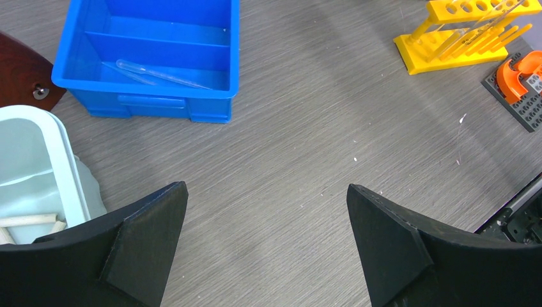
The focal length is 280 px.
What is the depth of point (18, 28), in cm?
38.8
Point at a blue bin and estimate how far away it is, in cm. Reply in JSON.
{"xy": [194, 57], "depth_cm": 38.7}
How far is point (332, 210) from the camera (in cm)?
39.1
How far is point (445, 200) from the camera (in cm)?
43.1
